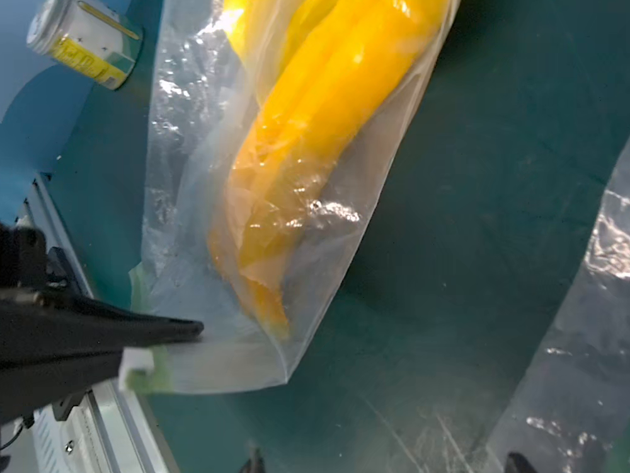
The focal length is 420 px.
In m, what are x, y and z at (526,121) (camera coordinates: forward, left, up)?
(0.175, -0.093, 0.047)

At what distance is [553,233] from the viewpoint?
15.5cm

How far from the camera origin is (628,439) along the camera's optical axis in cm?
11.7

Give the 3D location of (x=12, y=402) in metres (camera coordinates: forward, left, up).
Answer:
(0.162, 0.103, -0.054)

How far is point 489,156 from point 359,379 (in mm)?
114

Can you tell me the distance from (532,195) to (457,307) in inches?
2.11

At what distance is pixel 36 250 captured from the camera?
212 mm

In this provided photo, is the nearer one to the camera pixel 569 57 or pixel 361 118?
pixel 569 57

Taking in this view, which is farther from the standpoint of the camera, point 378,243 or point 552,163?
point 378,243

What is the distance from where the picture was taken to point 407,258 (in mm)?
199

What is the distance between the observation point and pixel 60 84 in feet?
2.122

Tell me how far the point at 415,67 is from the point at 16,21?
23.54 inches

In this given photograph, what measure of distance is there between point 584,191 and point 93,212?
18.86 inches

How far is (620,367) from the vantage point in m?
0.125

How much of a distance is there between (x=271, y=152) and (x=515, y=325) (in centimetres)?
14.6

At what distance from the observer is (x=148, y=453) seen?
11.82 inches

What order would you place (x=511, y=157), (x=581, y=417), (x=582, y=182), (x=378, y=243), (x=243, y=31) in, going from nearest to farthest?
(x=581, y=417) < (x=582, y=182) < (x=511, y=157) < (x=378, y=243) < (x=243, y=31)

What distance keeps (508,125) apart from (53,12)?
19.37 inches

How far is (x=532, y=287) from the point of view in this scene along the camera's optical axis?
15.5 centimetres

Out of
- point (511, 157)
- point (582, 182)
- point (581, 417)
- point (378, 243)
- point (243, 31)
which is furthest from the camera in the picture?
point (243, 31)

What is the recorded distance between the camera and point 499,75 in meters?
0.190

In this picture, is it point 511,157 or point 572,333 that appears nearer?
point 572,333

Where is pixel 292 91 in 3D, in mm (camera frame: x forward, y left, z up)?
(230, 10, 71)
